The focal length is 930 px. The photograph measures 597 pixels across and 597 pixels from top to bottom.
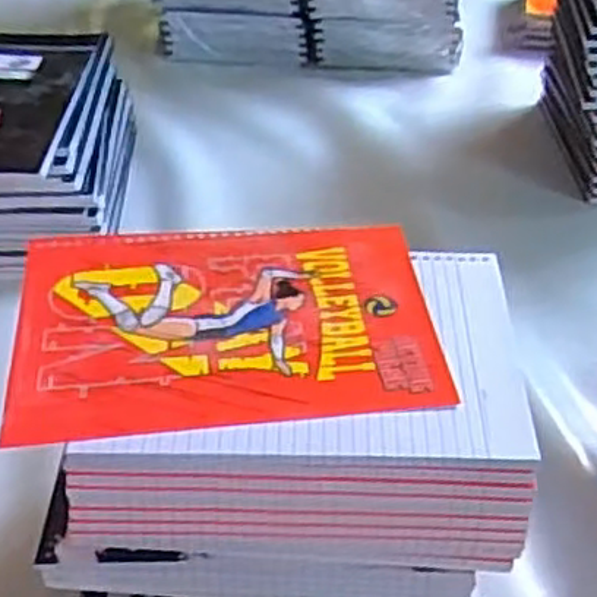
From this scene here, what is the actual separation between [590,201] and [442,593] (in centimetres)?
53.7

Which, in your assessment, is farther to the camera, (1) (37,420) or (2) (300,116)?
(2) (300,116)

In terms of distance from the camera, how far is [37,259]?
1.623 feet

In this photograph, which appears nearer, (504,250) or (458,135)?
(504,250)

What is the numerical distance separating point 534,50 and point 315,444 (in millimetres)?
842

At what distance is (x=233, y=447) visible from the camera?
0.40 m

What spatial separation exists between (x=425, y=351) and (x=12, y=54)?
0.55 metres

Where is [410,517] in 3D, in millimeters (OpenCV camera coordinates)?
(49, 96, 404)

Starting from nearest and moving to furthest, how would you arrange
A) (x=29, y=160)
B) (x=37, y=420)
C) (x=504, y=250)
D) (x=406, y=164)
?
(x=37, y=420), (x=29, y=160), (x=504, y=250), (x=406, y=164)

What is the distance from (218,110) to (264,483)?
65.4cm

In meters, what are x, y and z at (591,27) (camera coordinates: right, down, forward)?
(0.244, -0.226, 0.774)

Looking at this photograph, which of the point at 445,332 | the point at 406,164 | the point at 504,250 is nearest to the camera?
the point at 445,332

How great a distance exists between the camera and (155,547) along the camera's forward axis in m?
0.42

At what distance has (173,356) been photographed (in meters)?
0.44

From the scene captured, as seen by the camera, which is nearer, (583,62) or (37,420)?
(37,420)

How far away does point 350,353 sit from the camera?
1.443ft

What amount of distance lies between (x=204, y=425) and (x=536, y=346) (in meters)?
0.37

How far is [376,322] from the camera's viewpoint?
458 mm

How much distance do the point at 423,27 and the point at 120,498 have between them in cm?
78.7

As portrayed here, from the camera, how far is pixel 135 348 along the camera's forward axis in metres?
0.44

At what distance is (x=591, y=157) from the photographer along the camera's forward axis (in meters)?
0.85

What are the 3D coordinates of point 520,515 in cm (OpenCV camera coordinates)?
(9.6, 9.4, 39.4)

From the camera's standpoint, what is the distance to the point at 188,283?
18.95 inches
